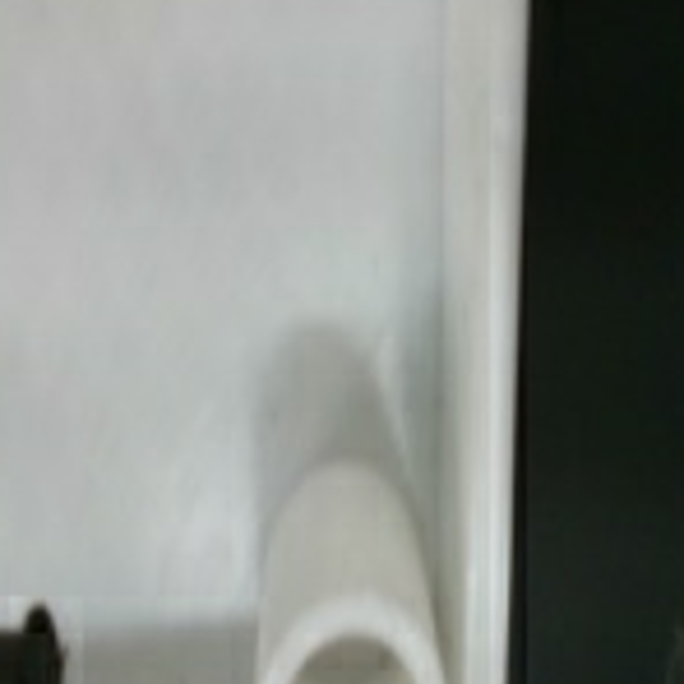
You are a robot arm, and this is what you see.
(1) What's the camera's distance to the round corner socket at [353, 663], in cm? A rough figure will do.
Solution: 15 cm
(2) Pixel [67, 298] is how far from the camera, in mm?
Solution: 136 mm
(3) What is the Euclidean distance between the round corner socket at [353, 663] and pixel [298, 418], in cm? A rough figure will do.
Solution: 3 cm
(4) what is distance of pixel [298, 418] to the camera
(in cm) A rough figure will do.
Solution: 15 cm
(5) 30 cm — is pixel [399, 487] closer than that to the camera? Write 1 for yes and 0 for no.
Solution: 1
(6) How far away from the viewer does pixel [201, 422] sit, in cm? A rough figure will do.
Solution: 14 cm
